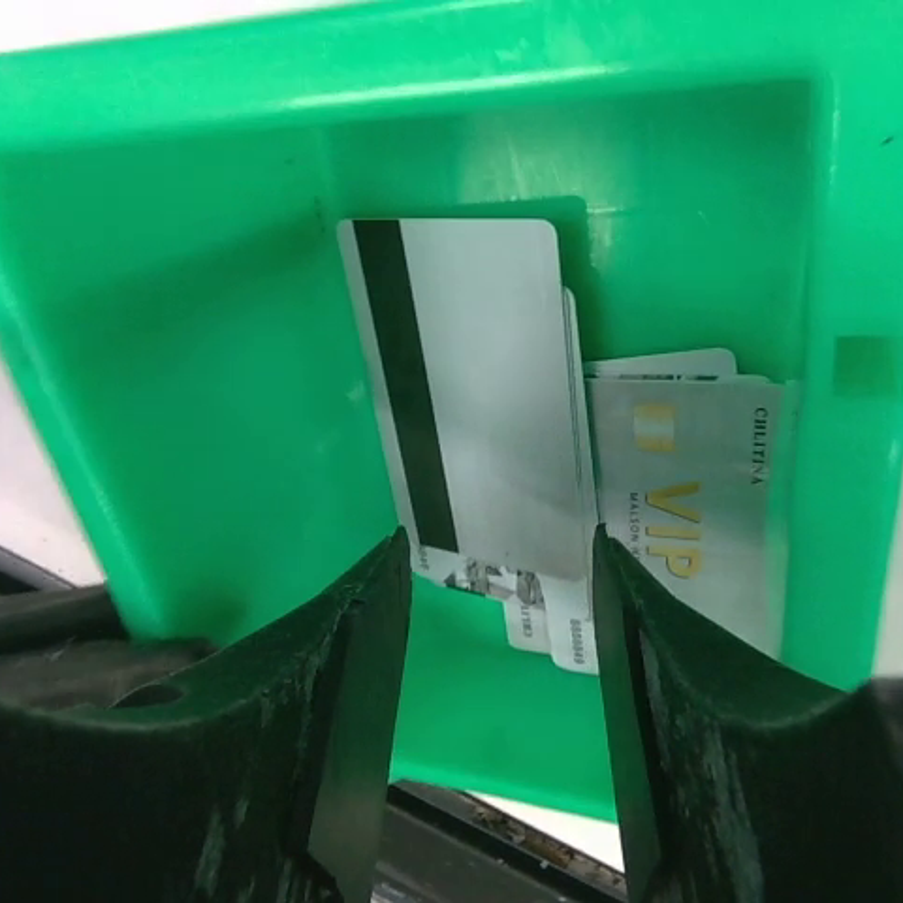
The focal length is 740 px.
Give the horizontal offset in the image from the fingertips to the green bin @ (736, 160).
1.7 inches right
Give the horizontal offset in the image from the fingertips to the silvery-grey credit card @ (456, 296).
0.4 inches left
Distance the end effector must still advance to draw level with the green bin @ (736, 160)?
1.7 inches
